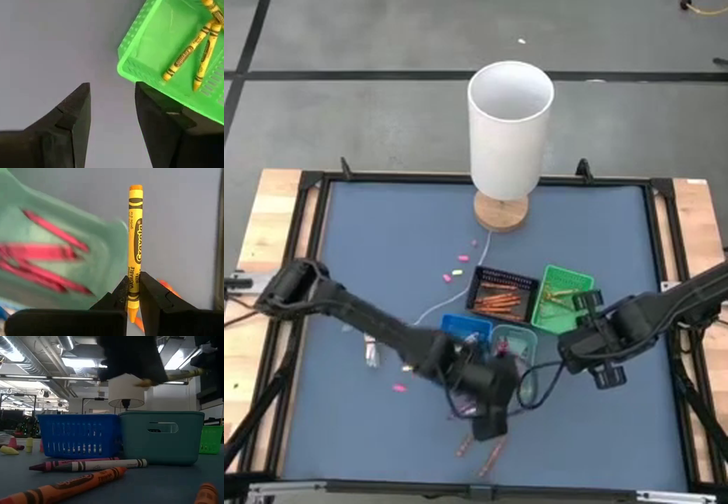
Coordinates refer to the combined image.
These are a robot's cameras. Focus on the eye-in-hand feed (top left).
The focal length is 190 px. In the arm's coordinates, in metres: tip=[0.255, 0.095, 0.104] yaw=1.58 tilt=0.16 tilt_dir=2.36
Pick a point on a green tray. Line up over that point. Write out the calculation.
Green tray: pixel (189, 44)
Where the gripper would land: (93, 54)
Offset right in the image ≈ 0.109 m
Offset up in the image ≈ 0.011 m
Image right, in the arm's axes = (cos(yaw), sin(yaw)) = (cos(1.58), sin(1.58)) = (-0.009, 1.000)
Image up, in the arm's axes = (-sin(yaw), cos(yaw)) = (-1.000, -0.009)
Move = offset right × image right + offset up × image up = 0.109 × (-0.009, 1.000) + 0.011 × (-1.000, -0.009) = (-0.012, 0.109) m
Goal = tip + move = (0.255, 0.095) + (-0.012, 0.109) = (0.243, 0.204) m
Length of the move = √((-0.012)² + 0.109²) = 0.110 m
Already lined up (within 0.02 m)? 0.110 ≥ 0.02, so no
